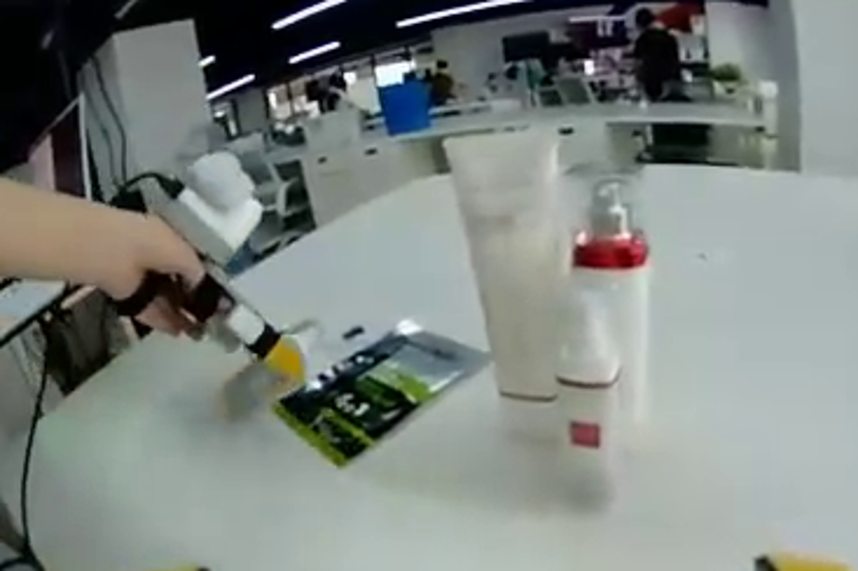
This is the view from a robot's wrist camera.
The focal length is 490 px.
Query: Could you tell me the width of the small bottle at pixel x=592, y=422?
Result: 2.8 cm
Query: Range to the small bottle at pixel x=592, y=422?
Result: 22.4 cm
